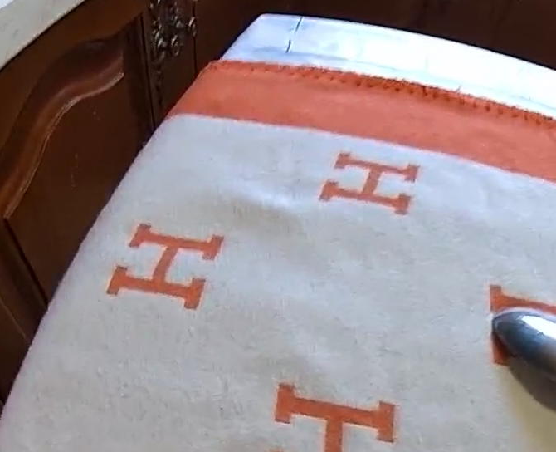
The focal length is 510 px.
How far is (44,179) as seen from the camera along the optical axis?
396 millimetres

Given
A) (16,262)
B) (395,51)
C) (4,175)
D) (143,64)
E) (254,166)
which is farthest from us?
(143,64)

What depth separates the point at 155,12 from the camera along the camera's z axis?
20.62 inches

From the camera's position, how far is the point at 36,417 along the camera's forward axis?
0.183m

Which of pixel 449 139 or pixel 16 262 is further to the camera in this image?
pixel 16 262

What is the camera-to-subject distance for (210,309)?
0.217 meters

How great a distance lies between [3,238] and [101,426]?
0.761ft

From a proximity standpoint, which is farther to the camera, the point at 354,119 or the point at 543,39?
the point at 543,39

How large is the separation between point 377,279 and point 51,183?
12.13 inches

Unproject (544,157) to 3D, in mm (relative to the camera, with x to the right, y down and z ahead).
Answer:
(171, -54, 306)

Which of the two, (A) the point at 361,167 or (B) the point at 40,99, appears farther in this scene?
(B) the point at 40,99

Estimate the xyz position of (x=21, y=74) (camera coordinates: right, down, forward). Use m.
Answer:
(-0.187, -0.120, 0.328)

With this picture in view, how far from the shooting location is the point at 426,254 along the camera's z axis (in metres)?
0.239

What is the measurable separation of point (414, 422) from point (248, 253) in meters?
0.109

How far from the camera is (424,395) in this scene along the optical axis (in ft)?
0.610

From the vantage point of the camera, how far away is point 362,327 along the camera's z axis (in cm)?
21.0

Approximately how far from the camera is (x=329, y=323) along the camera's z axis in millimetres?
211

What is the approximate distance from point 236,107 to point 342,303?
16.9 cm

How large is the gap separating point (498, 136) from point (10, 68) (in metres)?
0.333

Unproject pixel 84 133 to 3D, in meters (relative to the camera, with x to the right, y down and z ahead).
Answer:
(-0.180, -0.094, 0.447)

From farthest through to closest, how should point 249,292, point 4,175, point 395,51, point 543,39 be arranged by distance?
point 543,39 → point 395,51 → point 4,175 → point 249,292

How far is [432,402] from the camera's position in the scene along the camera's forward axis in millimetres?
184
